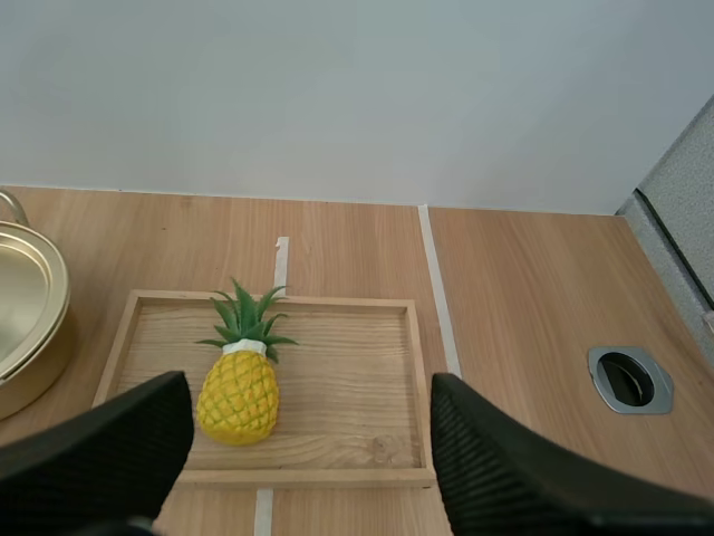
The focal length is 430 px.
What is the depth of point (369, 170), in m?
0.476
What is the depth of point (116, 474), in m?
0.081
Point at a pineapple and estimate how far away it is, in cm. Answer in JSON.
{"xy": [237, 408], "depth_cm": 29.3}
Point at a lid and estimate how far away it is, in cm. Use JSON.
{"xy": [34, 268], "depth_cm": 33.6}
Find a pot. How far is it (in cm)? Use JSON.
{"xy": [36, 318], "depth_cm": 31.0}
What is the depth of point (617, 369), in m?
0.416
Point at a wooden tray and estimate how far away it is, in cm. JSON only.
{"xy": [353, 418], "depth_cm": 35.4}
